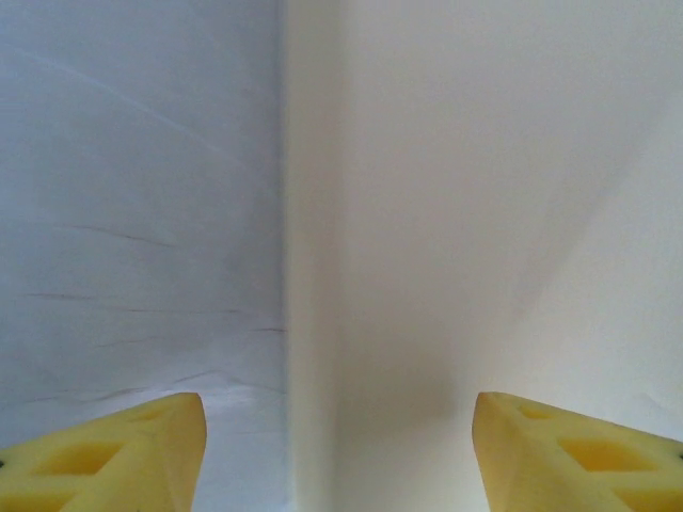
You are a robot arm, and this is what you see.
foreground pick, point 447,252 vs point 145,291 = point 145,291
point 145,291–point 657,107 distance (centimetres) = 20
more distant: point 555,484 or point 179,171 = point 179,171
